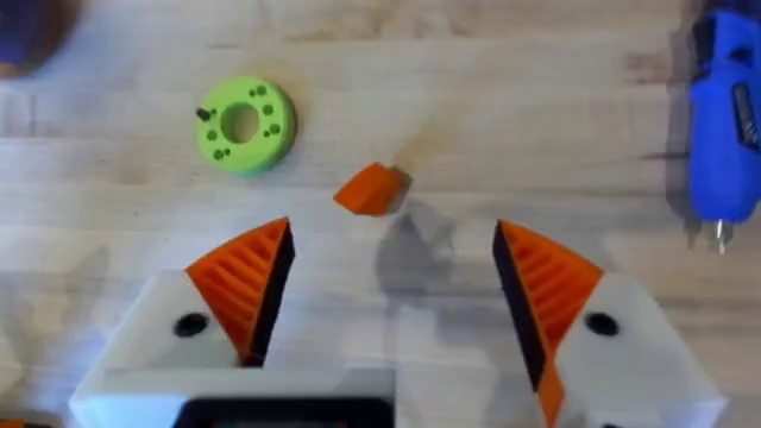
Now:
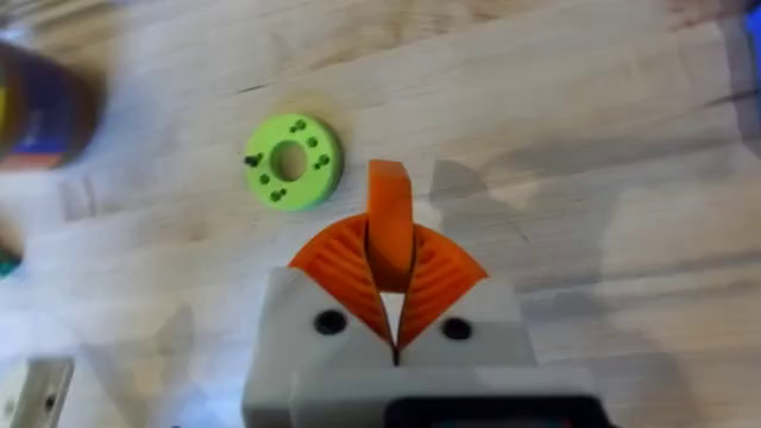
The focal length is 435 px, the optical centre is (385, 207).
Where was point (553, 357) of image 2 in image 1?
[453, 368]
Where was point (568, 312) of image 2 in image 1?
[477, 327]
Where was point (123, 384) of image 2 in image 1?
[18, 315]
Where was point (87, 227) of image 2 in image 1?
[22, 146]
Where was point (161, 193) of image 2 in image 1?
[107, 128]
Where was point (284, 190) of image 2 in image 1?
[228, 151]
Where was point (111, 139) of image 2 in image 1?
[69, 63]
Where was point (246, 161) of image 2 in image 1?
[198, 113]
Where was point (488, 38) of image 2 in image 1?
[459, 50]
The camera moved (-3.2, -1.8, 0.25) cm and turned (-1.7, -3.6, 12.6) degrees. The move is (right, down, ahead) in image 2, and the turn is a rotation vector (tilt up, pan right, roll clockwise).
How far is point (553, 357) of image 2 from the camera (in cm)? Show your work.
In image 1: (453, 368)
Lens distortion: small
With the camera's turn undone = (453, 368) rotated by (1.7, 3.6, -12.6) degrees = (513, 334)
Disparity in x = 513 − 553 = -40 px
Pixels from centre = 513 − 385 = 128 px
Depth = (focal length × move right − pixels from centre × move ahead) ÷ disparity = (435 × (-3.2) − 128 × 0.25) ÷ (-40) = (-1392 − 32) ÷ (-40) = -1424 ÷ (-40) = 35.6 cm
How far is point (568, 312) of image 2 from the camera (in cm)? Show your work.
In image 1: (477, 327)
Lens distortion: small
With the camera's turn undone = (477, 327) rotated by (1.7, 3.6, -12.6) degrees = (528, 289)
Disparity in x = 528 − 568 = -40 px
Pixels from centre = 528 − 385 = 143 px
Depth = (focal length × move right − pixels from centre × move ahead) ÷ disparity = (435 × (-3.2) − 143 × 0.25) ÷ (-40) = (-1392 − 35.75) ÷ (-40) = -1427.75 ÷ (-40) = 35.7 cm
